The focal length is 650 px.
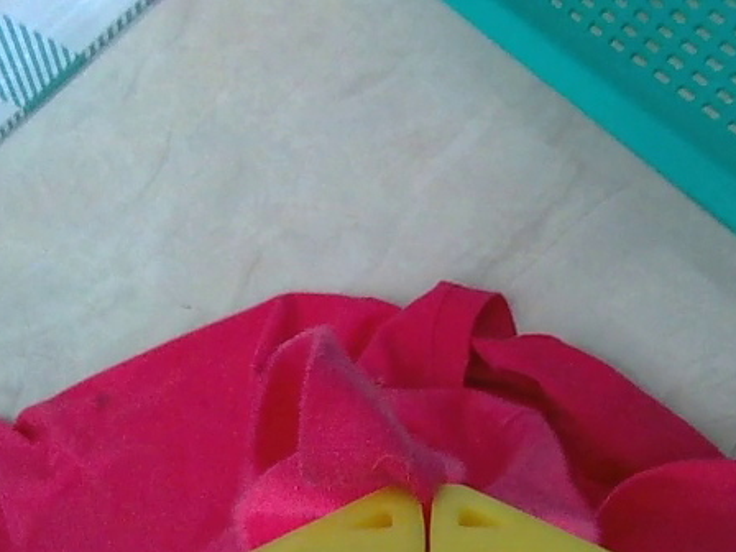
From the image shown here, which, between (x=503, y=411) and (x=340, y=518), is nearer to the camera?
(x=340, y=518)

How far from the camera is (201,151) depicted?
0.48m

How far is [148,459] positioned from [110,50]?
343 mm

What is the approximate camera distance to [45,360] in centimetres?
53.0

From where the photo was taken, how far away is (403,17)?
1.317 feet

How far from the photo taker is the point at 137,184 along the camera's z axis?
508 millimetres

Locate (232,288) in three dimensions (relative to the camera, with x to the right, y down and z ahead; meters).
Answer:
(-0.089, 0.008, 0.437)

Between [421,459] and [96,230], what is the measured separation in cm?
49.1

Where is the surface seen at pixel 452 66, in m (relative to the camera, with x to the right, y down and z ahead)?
(0.050, -0.123, 0.376)

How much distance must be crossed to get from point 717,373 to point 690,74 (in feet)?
0.47

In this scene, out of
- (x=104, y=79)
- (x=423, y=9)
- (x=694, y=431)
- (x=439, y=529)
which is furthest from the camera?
(x=104, y=79)

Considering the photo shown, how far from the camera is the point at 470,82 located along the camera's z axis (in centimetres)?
36.7

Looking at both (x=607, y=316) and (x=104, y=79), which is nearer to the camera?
(x=607, y=316)

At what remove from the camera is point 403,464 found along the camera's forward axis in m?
0.09

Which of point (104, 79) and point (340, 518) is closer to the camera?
point (340, 518)

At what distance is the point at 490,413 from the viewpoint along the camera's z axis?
29.4 cm

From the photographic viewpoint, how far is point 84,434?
47.4 cm

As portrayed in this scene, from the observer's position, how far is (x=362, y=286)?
0.38 metres

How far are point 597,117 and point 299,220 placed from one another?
233 mm

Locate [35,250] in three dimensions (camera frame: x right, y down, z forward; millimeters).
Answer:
(-280, -21, 564)

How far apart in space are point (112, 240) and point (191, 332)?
12.3 cm

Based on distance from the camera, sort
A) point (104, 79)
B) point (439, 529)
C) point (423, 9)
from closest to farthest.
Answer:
point (439, 529)
point (423, 9)
point (104, 79)

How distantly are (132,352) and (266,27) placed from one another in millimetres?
252
